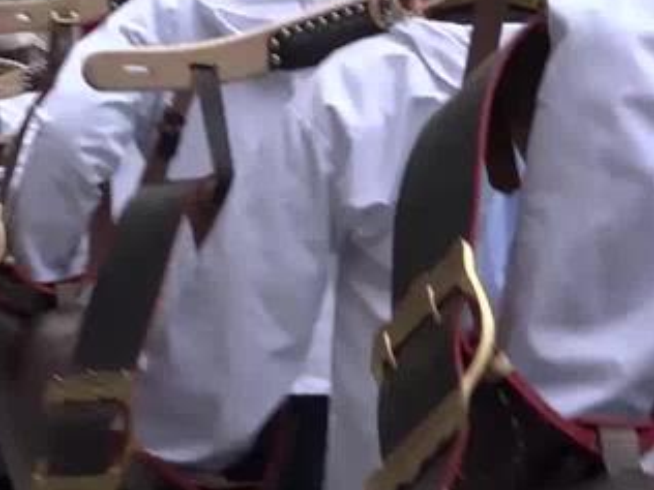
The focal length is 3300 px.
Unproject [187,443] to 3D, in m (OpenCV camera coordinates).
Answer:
(-0.20, 0.29, 4.85)

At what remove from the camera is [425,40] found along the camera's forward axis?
4.91 m

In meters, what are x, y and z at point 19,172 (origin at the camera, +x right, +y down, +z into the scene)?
(-0.66, -0.16, 7.11)

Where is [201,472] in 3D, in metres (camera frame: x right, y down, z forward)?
(-0.18, 0.33, 4.84)

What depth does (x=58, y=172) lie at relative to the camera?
662 cm

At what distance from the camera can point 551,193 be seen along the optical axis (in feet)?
8.13

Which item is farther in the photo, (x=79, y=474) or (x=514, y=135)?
(x=79, y=474)

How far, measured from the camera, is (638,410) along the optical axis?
243 centimetres

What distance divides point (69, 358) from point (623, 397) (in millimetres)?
3333

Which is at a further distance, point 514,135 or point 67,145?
point 67,145

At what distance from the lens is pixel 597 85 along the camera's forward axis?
2.46 meters

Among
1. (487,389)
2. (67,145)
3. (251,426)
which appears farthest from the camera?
(67,145)

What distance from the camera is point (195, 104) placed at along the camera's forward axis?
5517 mm

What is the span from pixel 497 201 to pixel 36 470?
1548mm

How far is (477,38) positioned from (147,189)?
2085 mm

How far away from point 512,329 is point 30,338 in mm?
4127

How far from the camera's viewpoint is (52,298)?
6.73m

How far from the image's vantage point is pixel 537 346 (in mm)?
2451

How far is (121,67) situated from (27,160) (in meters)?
1.44

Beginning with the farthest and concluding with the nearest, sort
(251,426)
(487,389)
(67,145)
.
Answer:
(67,145) > (251,426) > (487,389)

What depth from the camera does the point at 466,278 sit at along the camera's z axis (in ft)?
8.32

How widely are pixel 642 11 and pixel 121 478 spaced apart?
8.12 feet
